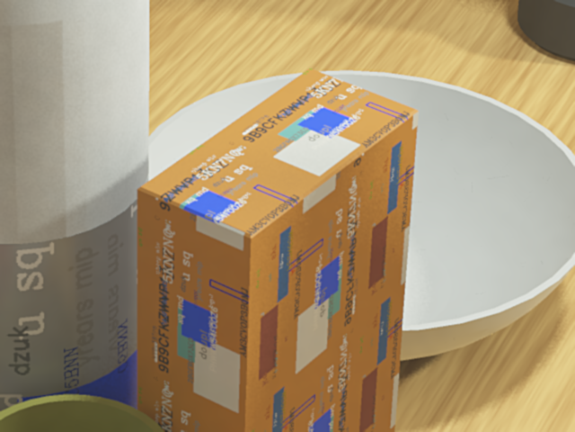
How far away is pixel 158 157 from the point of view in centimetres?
102.0

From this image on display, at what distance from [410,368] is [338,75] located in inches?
6.04

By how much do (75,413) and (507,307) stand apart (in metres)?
0.203

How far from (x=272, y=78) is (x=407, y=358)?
17.0 centimetres

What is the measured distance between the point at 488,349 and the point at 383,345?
0.167 meters

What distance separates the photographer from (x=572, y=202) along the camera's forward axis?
100.6 cm

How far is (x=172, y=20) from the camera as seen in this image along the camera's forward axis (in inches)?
47.24

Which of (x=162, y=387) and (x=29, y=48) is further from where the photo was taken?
(x=162, y=387)

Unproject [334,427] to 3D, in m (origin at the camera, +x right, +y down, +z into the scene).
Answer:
(0.016, 0.070, 0.820)

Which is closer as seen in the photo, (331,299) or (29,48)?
(29,48)

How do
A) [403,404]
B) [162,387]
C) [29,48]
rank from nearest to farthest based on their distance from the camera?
1. [29,48]
2. [162,387]
3. [403,404]

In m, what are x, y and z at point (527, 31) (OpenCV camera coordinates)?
(0.115, -0.088, 1.189)

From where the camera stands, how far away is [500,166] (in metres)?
1.048

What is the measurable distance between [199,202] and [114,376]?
10.0 cm

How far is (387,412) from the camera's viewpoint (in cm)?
85.2

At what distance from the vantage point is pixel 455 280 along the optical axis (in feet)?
3.348

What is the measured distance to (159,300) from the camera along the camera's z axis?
0.763 m

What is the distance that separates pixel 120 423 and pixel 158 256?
0.224ft

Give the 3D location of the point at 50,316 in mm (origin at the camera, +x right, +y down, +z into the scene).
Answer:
(-75, 32, 786)

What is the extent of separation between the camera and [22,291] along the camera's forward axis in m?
0.778

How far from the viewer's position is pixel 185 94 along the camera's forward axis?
3.749 feet

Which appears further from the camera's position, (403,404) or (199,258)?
(403,404)

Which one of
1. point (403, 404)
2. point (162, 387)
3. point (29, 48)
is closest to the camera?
point (29, 48)
